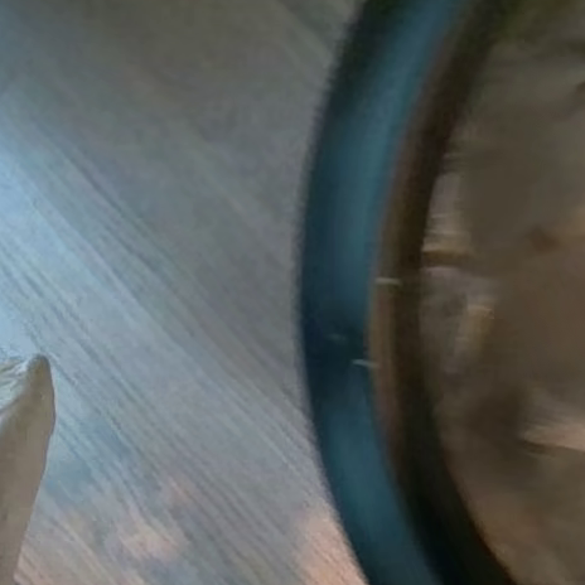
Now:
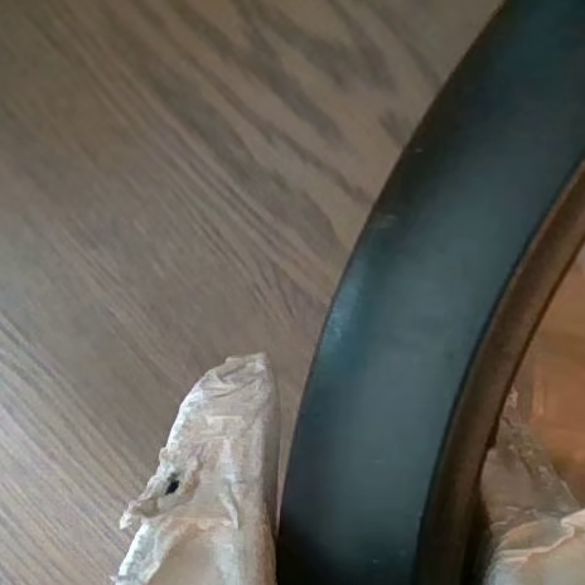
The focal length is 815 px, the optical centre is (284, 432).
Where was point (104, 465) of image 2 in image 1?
[222, 346]
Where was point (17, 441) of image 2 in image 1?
[144, 326]
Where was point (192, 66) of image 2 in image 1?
out of view
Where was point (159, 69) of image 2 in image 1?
out of view
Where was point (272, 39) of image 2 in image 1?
out of view
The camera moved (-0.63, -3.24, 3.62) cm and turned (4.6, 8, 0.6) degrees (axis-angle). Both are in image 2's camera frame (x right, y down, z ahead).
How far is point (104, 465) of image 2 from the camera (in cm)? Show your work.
Match in image 1: (222, 346)
Lens distortion: small
With the camera's turn undone = (222, 346) rotated by (-4.6, -8, -0.6) degrees = (106, 412)
Disparity in y = 412 - 465 = -53 px
Pixels from centre = 412 - 432 = -20 px
Depth = (focal length * move down - pixels from centre * move ahead) / disparity = (815 * (-3.24) - (-20) * 3.62) / (-53) = (-2640.6 - (-72.4)) / (-53) = -2568.2 / (-53) = 48.5 cm
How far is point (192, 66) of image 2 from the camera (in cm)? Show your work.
Match in image 1: out of view, so can't triangulate
Depth by eye: about 43.8 cm
